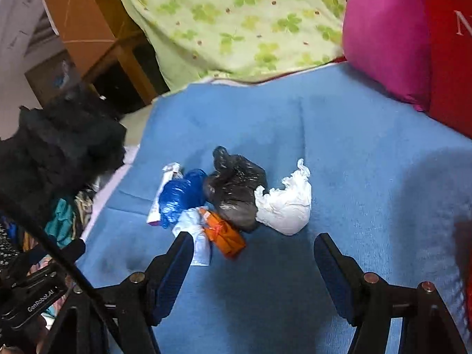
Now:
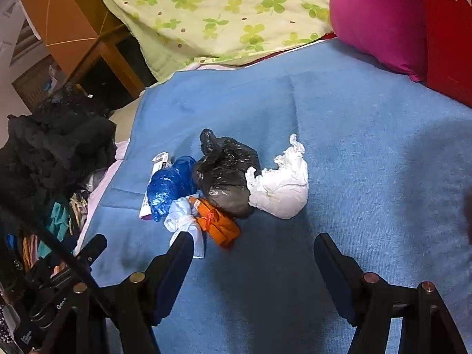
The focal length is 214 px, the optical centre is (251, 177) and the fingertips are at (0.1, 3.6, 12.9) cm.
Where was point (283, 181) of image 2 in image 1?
[288, 201]
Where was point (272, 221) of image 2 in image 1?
[276, 237]
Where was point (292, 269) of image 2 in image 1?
[291, 281]
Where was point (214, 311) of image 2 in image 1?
[216, 315]
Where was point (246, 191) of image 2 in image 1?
[253, 207]
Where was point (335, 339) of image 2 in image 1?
[327, 345]
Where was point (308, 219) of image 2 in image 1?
[308, 237]
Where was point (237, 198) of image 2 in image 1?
[245, 213]
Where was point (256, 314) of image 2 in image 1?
[256, 319]
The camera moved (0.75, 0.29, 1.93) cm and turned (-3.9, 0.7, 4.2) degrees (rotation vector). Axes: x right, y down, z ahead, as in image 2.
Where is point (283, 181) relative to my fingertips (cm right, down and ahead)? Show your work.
Match in image 1: (288, 201)
Lens distortion: small
Without the rotation = (288, 201) rotated by (3.9, -0.7, -4.2) degrees = (286, 184)
Parallax in x = 286 - 283 = 3 px, too small to triangulate
Depth by eye ≈ 19.3 cm
Right of the camera = (x - centre x) × depth / focal length = (283 - 251) × 19.3 / 214 = 2.9 cm
Down from the camera = (y - centre y) × depth / focal length = (181 - 177) × 19.3 / 214 = 0.4 cm
From the fingertips = (right, down, depth) - fingertips = (2.9, 0.4, 19.3) - (0.1, 3.6, 12.9) = (2.8, -3.2, 6.4) cm
Between the fingers? no
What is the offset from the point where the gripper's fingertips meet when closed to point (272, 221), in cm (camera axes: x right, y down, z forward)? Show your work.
Match in image 1: (276, 237)
Lens distortion: small
Without the rotation = (276, 237) rotated by (3.9, -0.7, -4.2) degrees = (277, 220)
Parallax in x = 277 - 272 = 5 px, too small to triangulate
Depth by eye ≈ 21.4 cm
Right of the camera = (x - centre x) × depth / focal length = (272 - 251) × 21.4 / 214 = 2.1 cm
Down from the camera = (y - centre y) × depth / focal length = (221 - 177) × 21.4 / 214 = 4.4 cm
From the fingertips = (right, down, depth) - fingertips = (2.1, 4.4, 21.4) - (0.1, 3.6, 12.9) = (2.0, 0.8, 8.5) cm
Between the fingers? no
